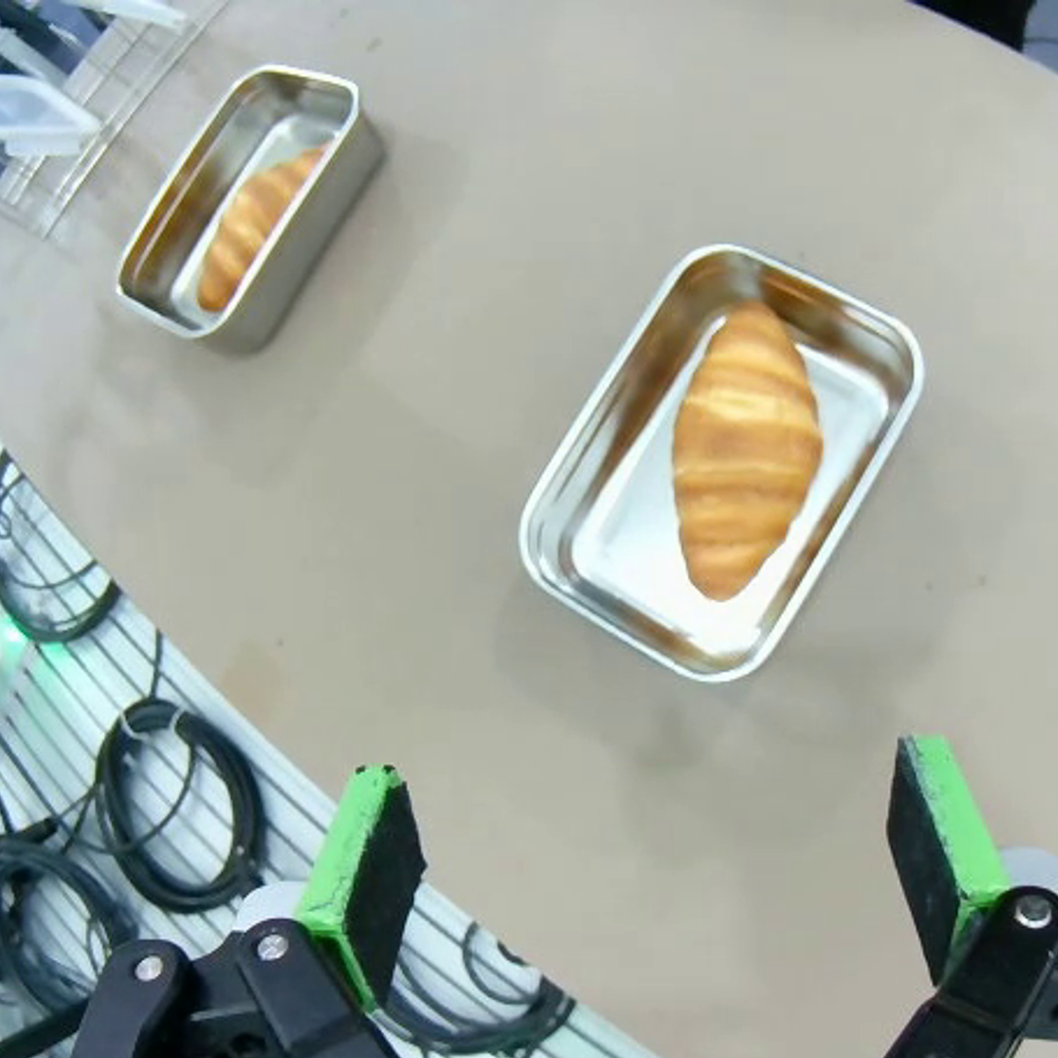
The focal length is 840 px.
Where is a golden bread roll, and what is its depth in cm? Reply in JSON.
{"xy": [747, 440], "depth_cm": 37.1}
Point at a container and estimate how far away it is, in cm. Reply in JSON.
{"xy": [277, 115], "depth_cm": 49.0}
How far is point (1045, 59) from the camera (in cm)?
136.0
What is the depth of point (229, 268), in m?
0.461
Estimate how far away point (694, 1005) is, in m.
0.398
